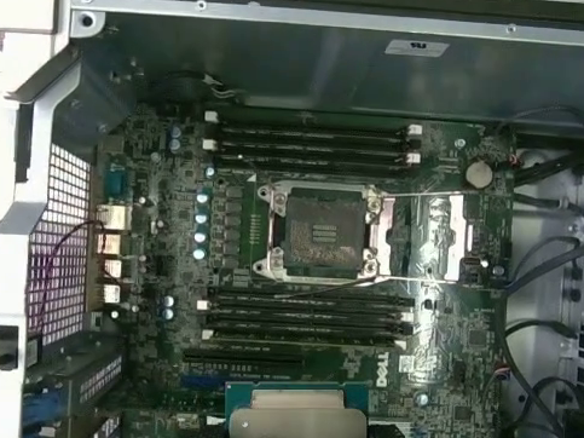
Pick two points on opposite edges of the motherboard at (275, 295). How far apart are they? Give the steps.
Actual size ≈ 29.7 cm
Opposite edges: (99, 290), (495, 303)
Apparent size = √((495 − 99)² + (303 − 290)²) = 396 px
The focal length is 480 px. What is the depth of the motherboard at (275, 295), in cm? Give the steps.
Depth = focal length × actual size / apparent size = 480 × 29.7 / 396 = 36.0 cm
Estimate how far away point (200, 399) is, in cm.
33.8
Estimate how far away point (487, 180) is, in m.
0.359
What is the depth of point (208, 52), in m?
0.265
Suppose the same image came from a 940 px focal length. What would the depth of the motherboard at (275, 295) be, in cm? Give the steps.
Depth = focal length × actual size / apparent size = 940 × 29.7 / 396 = 70.5 cm
